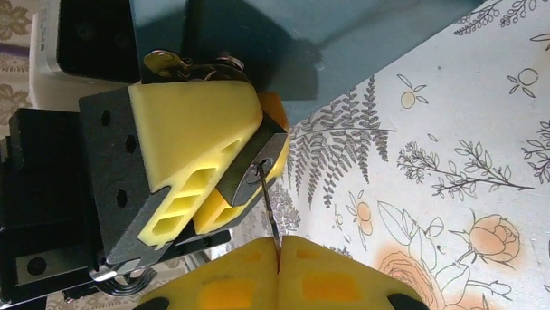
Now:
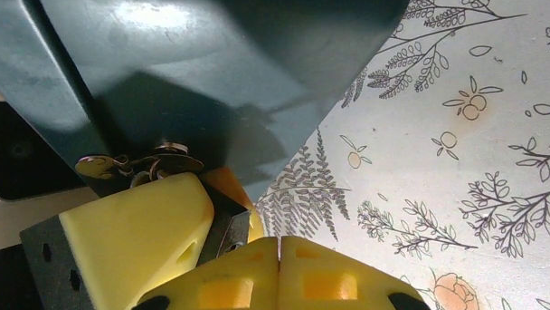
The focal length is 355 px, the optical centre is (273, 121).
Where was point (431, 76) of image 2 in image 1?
[524, 9]
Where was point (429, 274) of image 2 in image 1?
[468, 215]
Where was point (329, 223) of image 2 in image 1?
[363, 165]
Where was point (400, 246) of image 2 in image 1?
[441, 187]
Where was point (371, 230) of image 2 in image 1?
[410, 172]
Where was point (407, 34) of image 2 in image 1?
out of view
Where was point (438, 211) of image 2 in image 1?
[495, 151]
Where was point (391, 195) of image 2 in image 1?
[443, 135]
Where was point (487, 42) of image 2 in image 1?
out of view
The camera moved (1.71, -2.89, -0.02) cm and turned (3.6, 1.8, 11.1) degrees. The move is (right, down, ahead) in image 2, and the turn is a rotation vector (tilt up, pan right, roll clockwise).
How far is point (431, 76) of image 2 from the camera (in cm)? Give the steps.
Same point in image 1: (524, 9)
Lens distortion: small
With the camera's turn undone = (524, 9) rotated by (-3.6, -1.8, -11.1) degrees = (480, -8)
Shift in y = -8 - 76 = -84 px
Pixels from centre = -8 - 121 = -129 px
Depth = (focal length * move down - pixels from centre * move ahead) / shift = (355 * (-2.89) - (-129) * (-0.02)) / (-84) = (-1025.95 - 2.58) / (-84) = -1028.53 / (-84) = 12.2 cm
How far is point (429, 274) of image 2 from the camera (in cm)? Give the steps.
Same point in image 1: (468, 215)
Lens distortion: small
With the camera's turn undone = (468, 215) rotated by (-3.6, -1.8, -11.1) degrees = (473, 199)
Shift in y = 199 - 274 = -75 px
Pixels from centre = 199 - 121 = 78 px
Depth = (focal length * move down - pixels from centre * move ahead) / shift = (355 * (-2.89) - 78 * (-0.02)) / (-75) = (-1025.95 - (-1.56)) / (-75) = -1024.39 / (-75) = 13.7 cm
